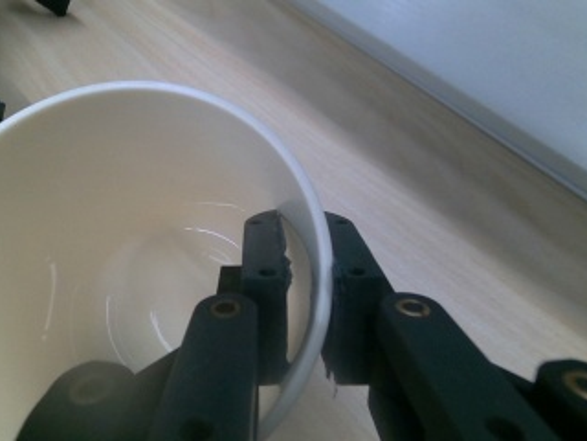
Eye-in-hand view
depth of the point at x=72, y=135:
11 centimetres.
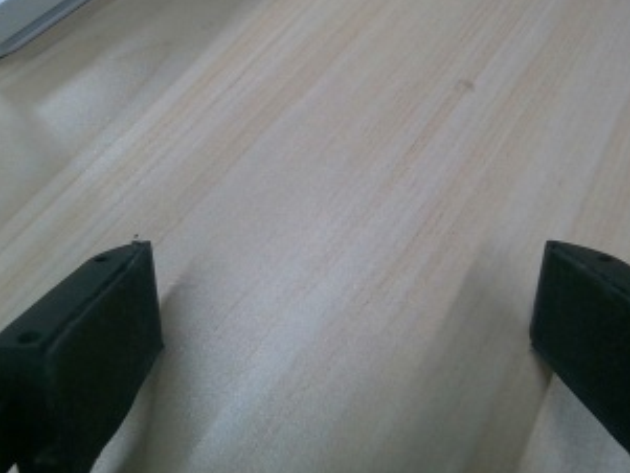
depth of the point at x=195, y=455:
9 centimetres.
